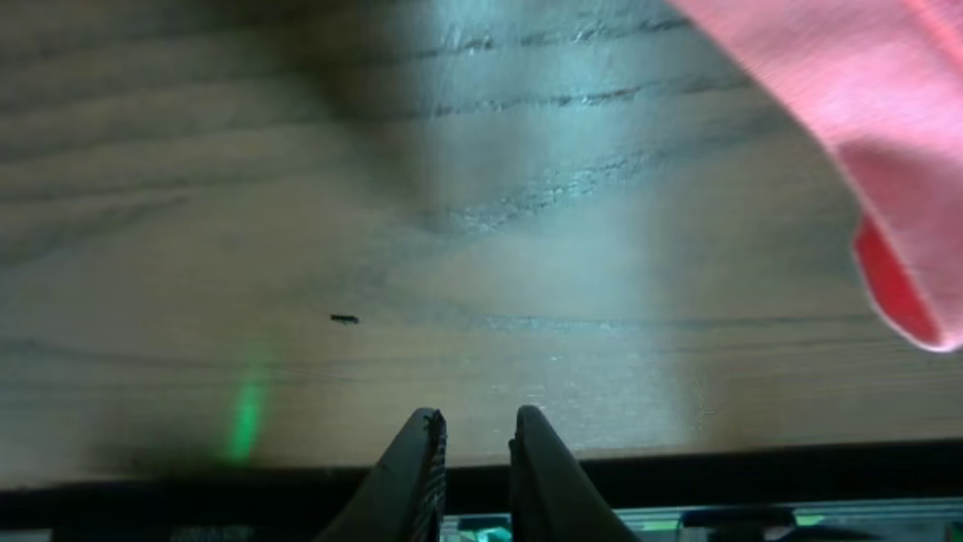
1. Shift the hand to face the pink fabric at x=855, y=20: how much over and up or down?
4.6 cm to the right, then 6.8 cm up
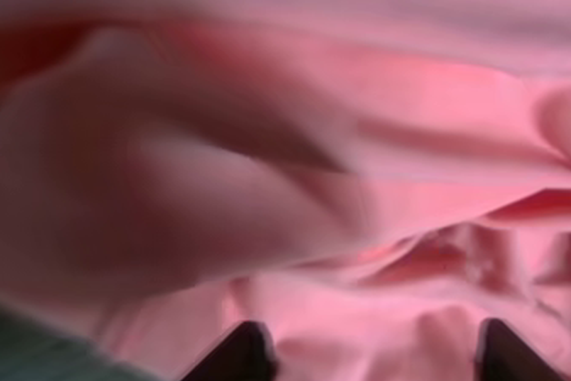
2. Shift the hand to face the pink fabric at x=419, y=90: how much over and up or down?
1.5 cm to the right, then 2.7 cm up
